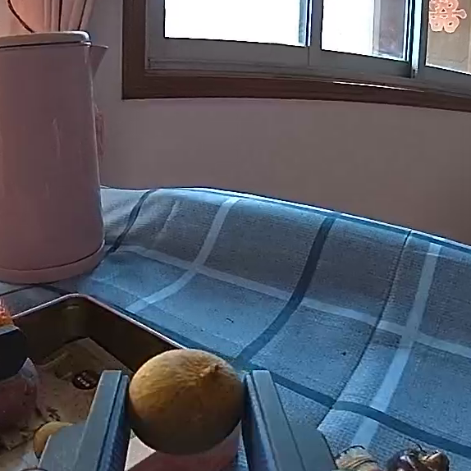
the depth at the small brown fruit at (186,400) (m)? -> 0.107 m
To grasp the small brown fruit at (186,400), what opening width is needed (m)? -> 0.026 m
